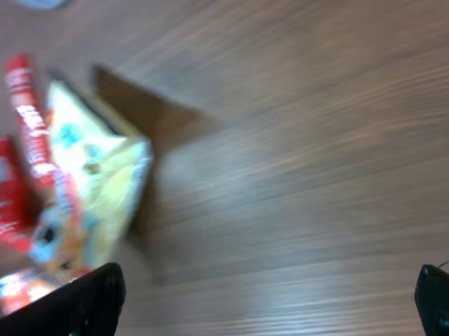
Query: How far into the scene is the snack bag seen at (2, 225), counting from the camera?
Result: around 0.352 m
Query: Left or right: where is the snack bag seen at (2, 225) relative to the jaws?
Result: left
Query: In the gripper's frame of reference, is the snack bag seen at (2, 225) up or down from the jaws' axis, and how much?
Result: 0.137 m down
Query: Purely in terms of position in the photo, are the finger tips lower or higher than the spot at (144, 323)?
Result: higher
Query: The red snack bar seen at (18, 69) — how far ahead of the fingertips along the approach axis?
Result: around 0.290 m
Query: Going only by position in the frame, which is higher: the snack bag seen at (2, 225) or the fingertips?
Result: the snack bag seen at (2, 225)
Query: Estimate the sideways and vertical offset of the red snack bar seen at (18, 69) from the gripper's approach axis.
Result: 0.294 m left, 0.030 m up
